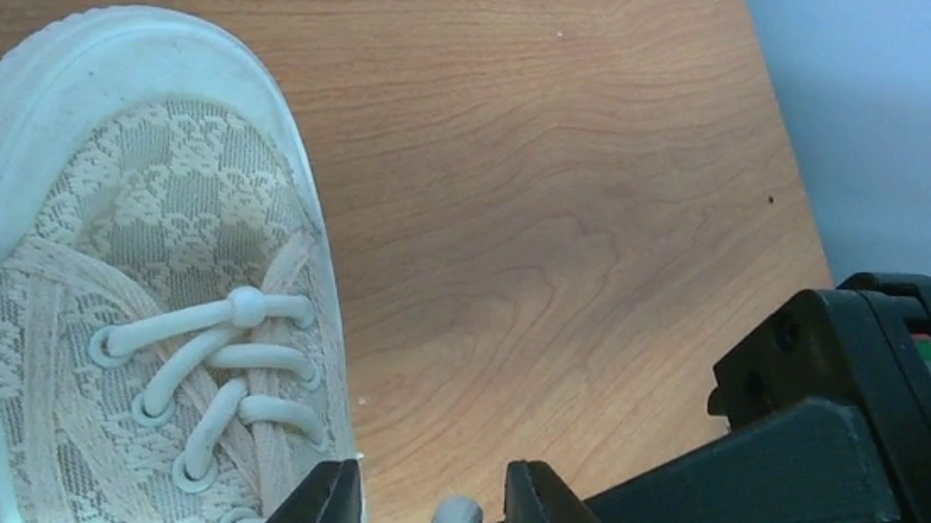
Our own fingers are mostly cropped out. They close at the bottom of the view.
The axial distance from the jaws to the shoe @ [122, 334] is 5 centimetres.
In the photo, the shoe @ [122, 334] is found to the left of the gripper.
